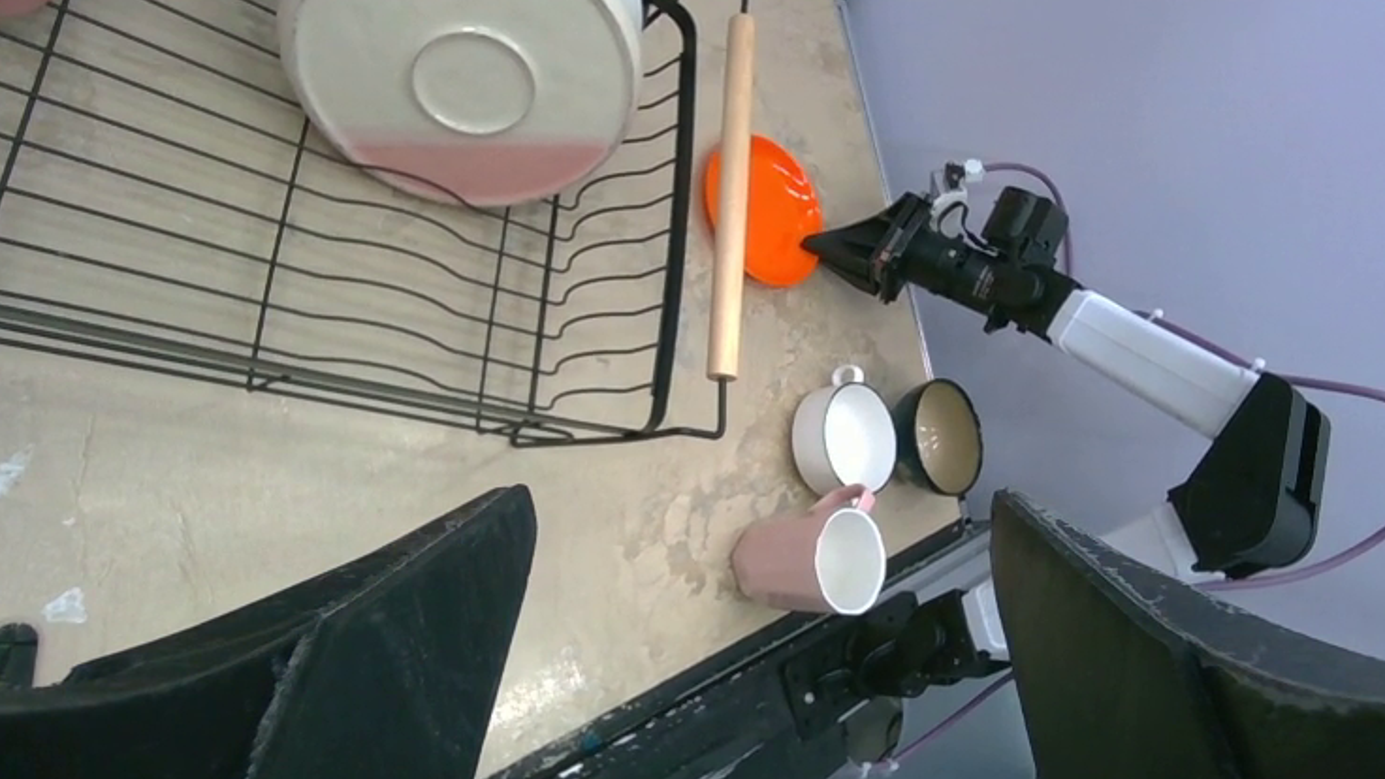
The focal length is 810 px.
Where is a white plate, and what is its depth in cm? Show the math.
Location: (458, 14)
Edges: (283, 59), (638, 59)
Size in pixels = 638 − 283 = 355 px
Real size ≈ 20.0 cm
Distance = focal length × real size / size in pixels = 810 × 20.0 / 355 = 45.6 cm
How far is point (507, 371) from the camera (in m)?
0.58
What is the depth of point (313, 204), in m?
0.51
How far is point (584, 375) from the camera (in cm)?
62.7
